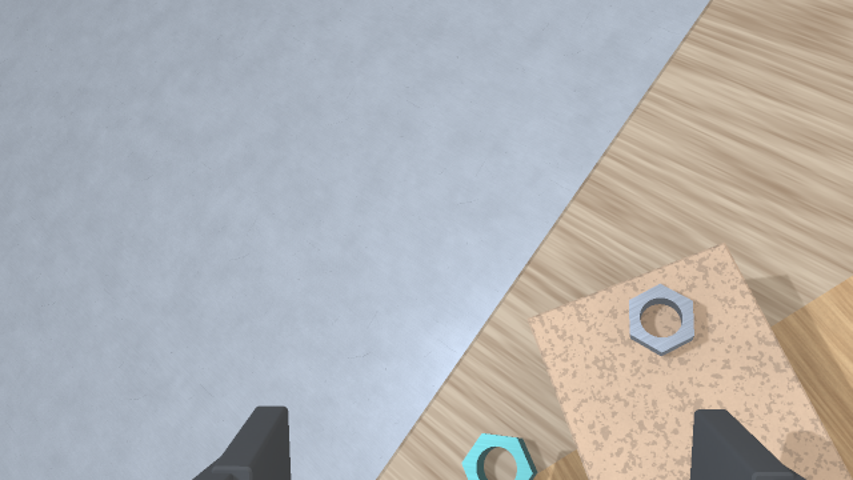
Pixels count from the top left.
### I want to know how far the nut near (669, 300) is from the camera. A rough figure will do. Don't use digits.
Twenty-one centimetres.

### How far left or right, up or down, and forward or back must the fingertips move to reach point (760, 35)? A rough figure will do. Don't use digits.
Right thirteen centimetres, then up twelve centimetres, then forward sixteen centimetres.

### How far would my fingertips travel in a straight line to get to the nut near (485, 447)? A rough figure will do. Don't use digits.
Eleven centimetres.

